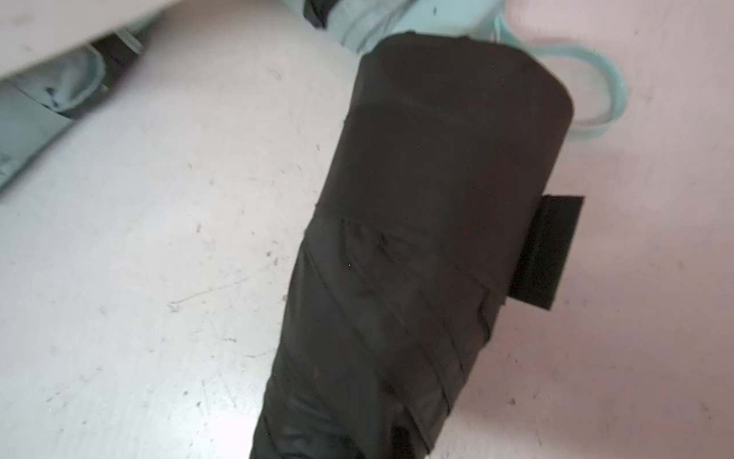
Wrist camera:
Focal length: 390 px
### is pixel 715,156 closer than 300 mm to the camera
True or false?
true

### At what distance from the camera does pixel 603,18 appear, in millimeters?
166 mm

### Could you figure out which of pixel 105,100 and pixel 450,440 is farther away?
pixel 105,100

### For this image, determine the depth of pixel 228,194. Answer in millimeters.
189 mm

